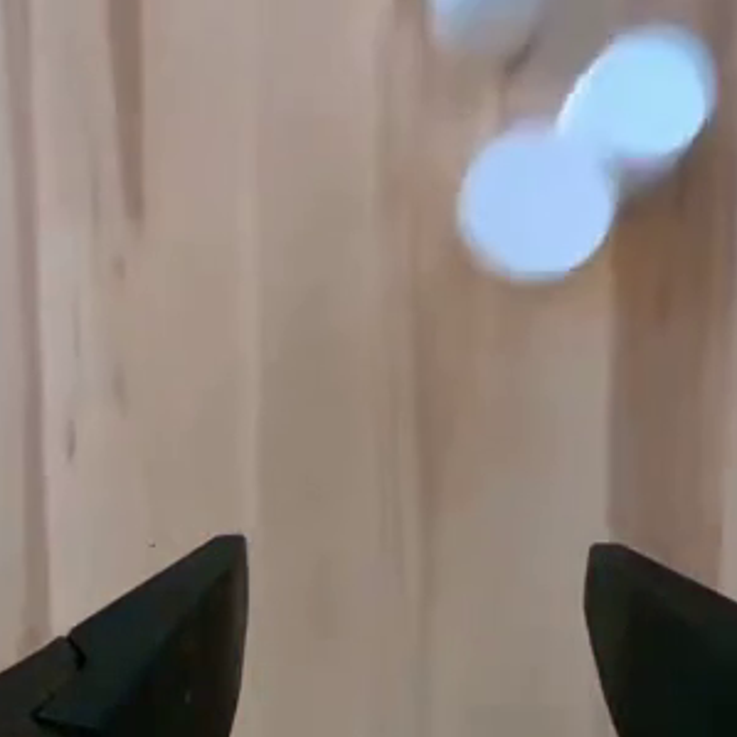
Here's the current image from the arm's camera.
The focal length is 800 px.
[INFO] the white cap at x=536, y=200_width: 0.044 m.
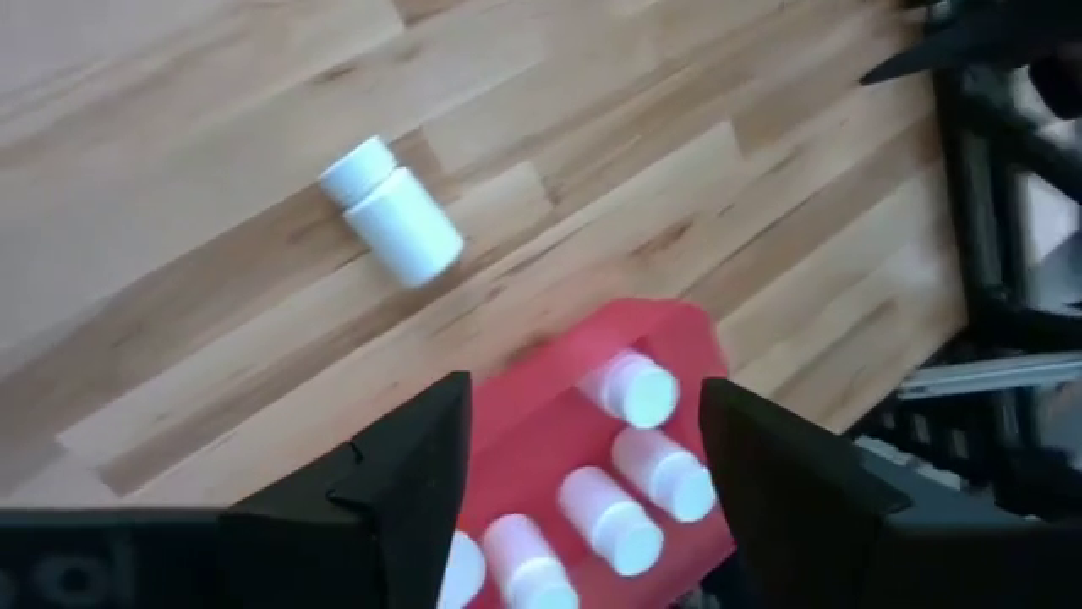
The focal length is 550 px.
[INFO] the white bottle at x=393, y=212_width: 0.037 m.
